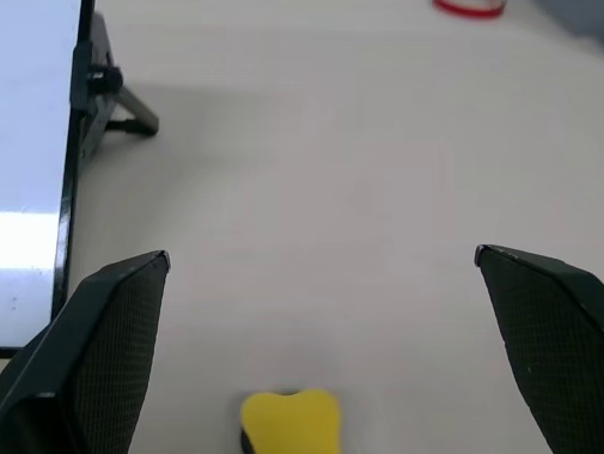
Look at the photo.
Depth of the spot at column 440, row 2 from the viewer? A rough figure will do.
55 cm.

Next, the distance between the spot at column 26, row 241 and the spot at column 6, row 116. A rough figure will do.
6 cm.

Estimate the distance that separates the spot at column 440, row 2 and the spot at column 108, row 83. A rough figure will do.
46 cm.

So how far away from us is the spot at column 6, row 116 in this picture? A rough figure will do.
20 cm.

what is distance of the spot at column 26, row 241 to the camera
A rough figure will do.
19 cm.

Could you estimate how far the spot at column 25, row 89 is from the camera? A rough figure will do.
20 cm.

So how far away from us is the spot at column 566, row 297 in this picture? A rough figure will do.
7 cm.

